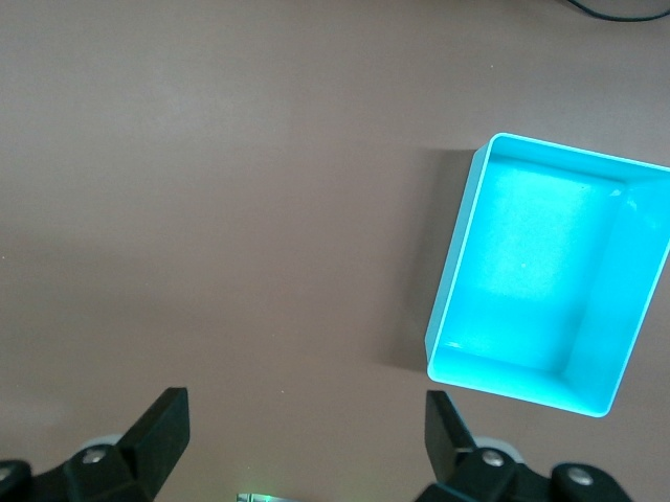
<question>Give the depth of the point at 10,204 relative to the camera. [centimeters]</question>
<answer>63.0 centimeters</answer>
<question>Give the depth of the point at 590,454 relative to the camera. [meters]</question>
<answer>0.637 meters</answer>
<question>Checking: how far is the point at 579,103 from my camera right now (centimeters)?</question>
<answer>55.4 centimeters</answer>
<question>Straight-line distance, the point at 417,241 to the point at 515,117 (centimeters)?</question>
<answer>21.9 centimeters</answer>
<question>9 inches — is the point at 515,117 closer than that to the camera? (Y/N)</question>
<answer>N</answer>
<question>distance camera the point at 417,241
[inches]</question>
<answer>23.6 inches</answer>
